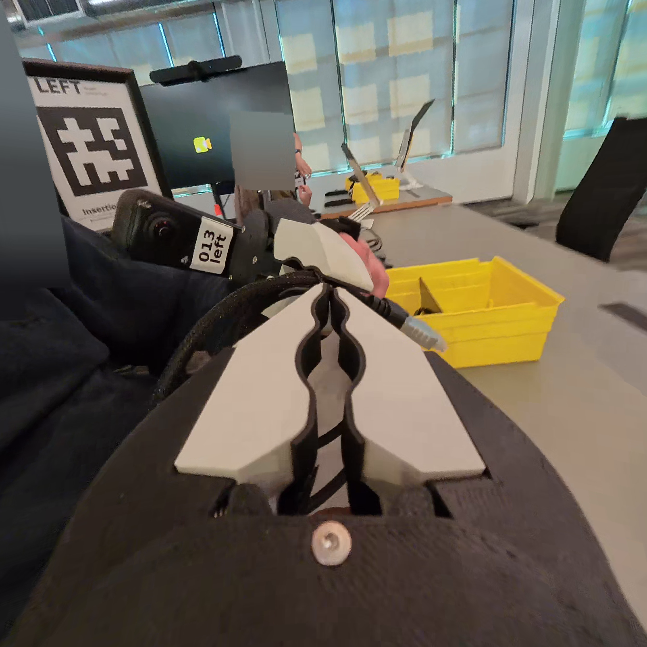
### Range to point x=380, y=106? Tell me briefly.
Point x=380, y=106 sits about 4.5m away.

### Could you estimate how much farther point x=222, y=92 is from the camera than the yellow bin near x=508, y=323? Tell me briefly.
Point x=222, y=92 is 2.8m farther back.

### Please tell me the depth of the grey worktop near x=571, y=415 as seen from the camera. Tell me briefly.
Around 0.4m.

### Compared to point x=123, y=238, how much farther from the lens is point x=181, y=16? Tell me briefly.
Looks like 3.7m.

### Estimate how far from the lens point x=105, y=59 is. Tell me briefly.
About 4.1m from the camera.

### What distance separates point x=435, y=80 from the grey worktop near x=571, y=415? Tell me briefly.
Somewhere around 5.3m.

